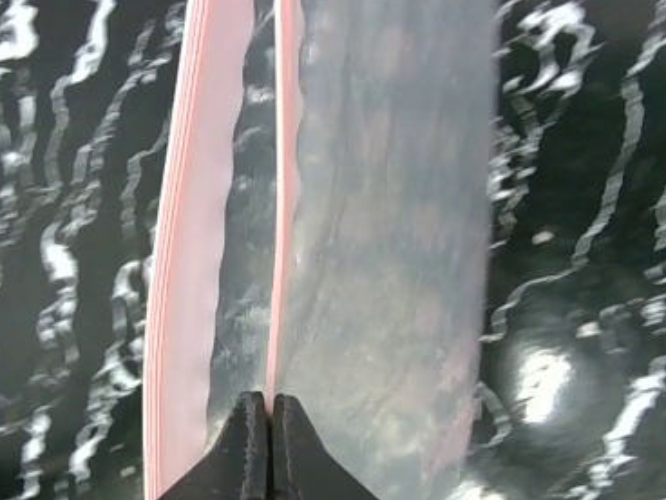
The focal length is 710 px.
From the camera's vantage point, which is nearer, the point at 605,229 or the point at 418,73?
the point at 605,229

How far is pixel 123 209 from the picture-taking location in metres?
0.400

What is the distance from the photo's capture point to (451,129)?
0.362 metres

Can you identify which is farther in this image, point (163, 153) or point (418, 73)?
point (163, 153)

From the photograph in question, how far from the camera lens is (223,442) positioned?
11.0 centimetres

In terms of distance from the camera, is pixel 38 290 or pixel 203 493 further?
pixel 38 290

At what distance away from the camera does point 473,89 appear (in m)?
0.361

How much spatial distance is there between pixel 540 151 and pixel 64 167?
0.263 metres

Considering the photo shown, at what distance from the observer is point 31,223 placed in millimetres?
414

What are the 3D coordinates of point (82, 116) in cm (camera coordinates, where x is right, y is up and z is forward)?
(-14.6, 7.7, 41.0)

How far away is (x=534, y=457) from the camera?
1.126 ft

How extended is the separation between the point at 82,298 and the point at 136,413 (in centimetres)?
7.5

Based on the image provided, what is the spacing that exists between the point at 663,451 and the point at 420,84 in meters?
0.210

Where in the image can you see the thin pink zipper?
(178, 276)

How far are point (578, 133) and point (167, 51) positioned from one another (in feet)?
0.724

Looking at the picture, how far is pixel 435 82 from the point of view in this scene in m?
0.365

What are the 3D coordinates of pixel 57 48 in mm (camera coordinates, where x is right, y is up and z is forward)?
(-162, 118, 416)

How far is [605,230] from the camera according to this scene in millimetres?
343
